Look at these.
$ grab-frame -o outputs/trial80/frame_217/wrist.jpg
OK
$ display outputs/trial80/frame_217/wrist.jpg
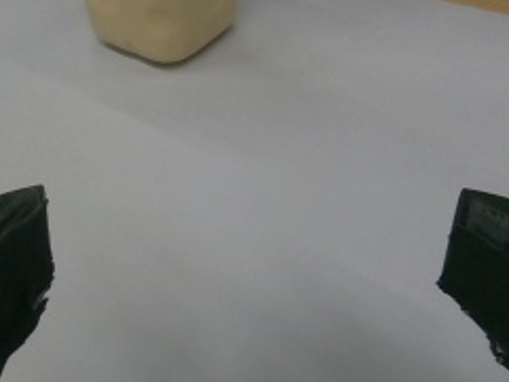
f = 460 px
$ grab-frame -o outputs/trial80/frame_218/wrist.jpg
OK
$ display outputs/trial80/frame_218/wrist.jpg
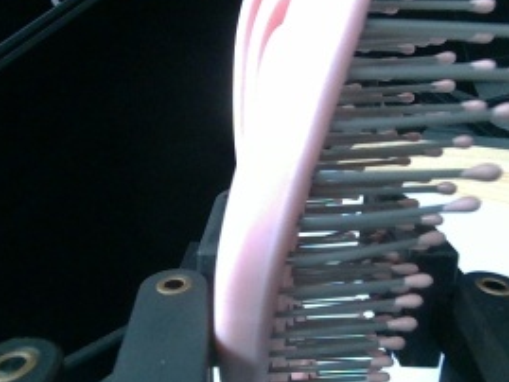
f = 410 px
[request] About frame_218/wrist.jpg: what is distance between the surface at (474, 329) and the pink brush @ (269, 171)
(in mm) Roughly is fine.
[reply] 42 mm.
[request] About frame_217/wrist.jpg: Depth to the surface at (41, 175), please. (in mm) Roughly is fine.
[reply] 227 mm.
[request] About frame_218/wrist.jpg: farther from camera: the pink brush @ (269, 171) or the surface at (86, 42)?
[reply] The surface at (86, 42).
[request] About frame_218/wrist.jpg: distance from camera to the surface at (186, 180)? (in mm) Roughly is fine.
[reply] 1128 mm.
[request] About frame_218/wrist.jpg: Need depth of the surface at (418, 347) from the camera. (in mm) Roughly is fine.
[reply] 77 mm.
